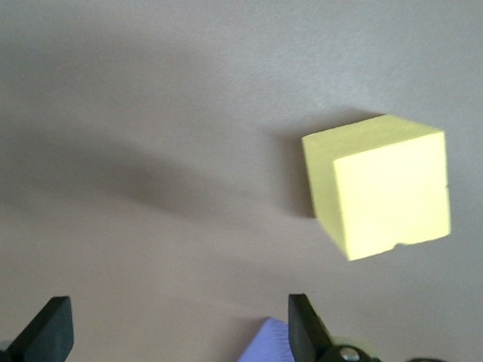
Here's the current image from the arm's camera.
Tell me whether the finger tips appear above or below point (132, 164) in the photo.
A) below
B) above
A
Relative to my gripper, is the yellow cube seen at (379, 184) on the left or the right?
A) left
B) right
B
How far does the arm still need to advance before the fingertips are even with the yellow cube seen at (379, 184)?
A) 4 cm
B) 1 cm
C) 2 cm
A
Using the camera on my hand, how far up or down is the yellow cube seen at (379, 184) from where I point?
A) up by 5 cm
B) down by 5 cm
A
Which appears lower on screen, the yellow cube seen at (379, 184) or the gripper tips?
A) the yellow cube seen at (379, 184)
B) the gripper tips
B
